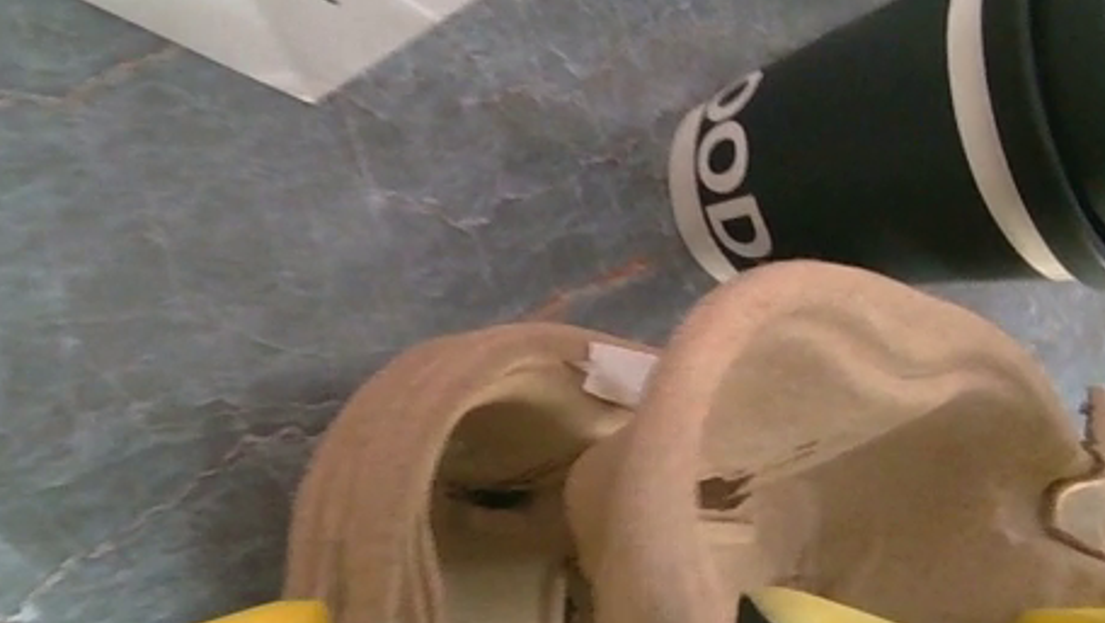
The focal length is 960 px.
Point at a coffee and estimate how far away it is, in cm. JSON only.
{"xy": [968, 105], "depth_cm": 20.0}
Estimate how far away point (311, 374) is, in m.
0.20
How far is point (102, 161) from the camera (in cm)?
18.2
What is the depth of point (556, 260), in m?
0.25
